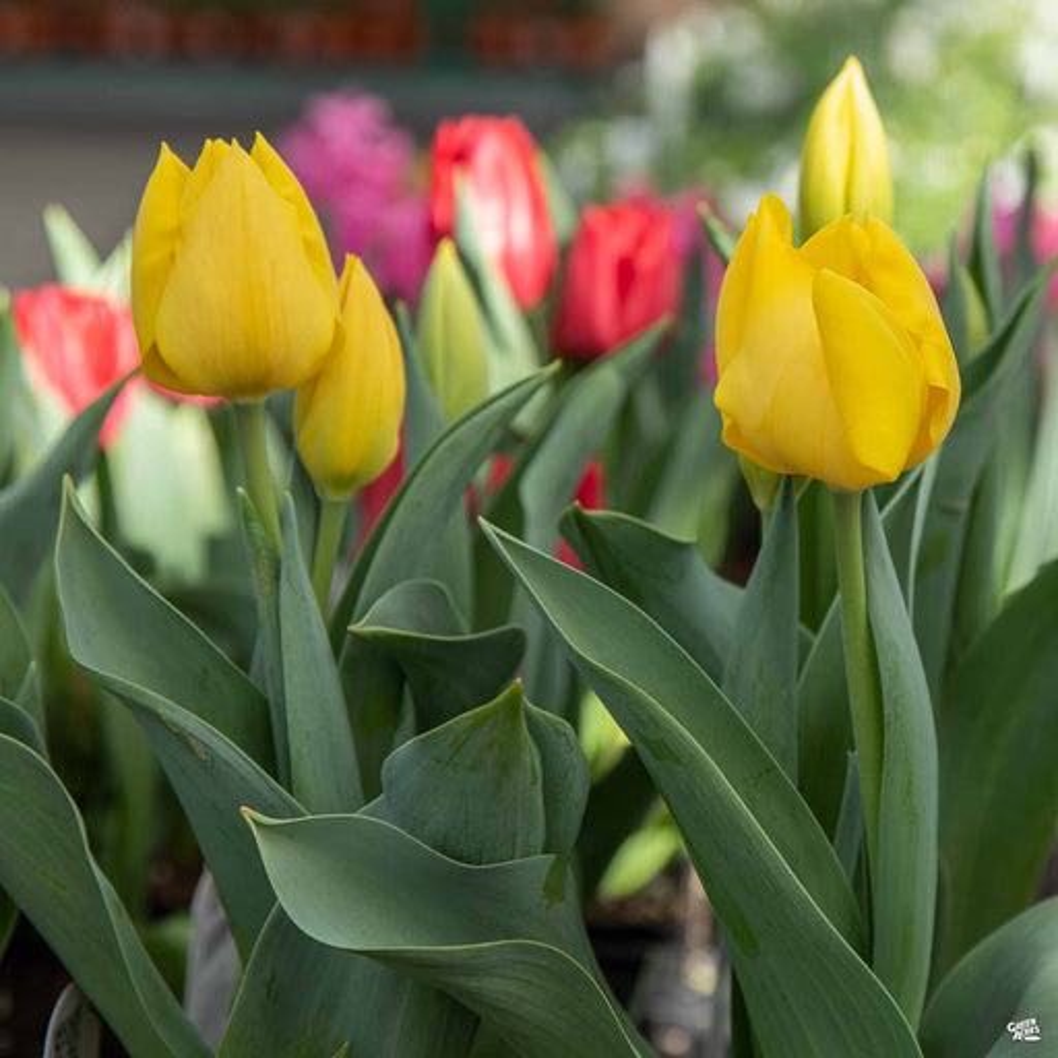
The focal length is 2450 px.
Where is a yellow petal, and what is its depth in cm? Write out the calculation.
Location: (778, 362)
Edge pixels: (763, 203), (792, 472)
Apparent span = √((792 − 763)² + (472 − 203)²) = 271 px
True span ≈ 5.2 cm
Depth = focal length × true span ÷ apparent span = 2450 × 5.2 ÷ 271 = 47.0 cm
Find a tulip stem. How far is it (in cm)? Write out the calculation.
Location: (860, 660)
Edge pixels: (844, 494), (877, 862)
Apparent span = √((877 − 844)² + (862 − 494)²) = 369 px
True span ≈ 7.7 cm
Depth = focal length × true span ÷ apparent span = 2450 × 7.7 ÷ 369 = 51.1 cm
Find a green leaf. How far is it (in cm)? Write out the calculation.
Location: (901, 788)
Edge pixels: (868, 494), (914, 1023)
Apparent span = √((914 − 868)² + (1023 − 494)²) = 531 px
True span ≈ 11.0 cm
Depth = focal length × true span ÷ apparent span = 2450 × 11.0 ÷ 531 = 50.8 cm
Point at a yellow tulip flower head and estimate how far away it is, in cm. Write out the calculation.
Location: (831, 352)
Edge pixels: (769, 195), (881, 480)
Apparent span = √((881 − 769)² + (480 − 195)²) = 306 px
True span ≈ 5.9 cm
Depth = focal length × true span ÷ apparent span = 2450 × 5.9 ÷ 306 = 47.2 cm
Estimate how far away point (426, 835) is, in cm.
50.8
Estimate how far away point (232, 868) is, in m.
0.545
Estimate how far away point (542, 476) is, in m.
0.639
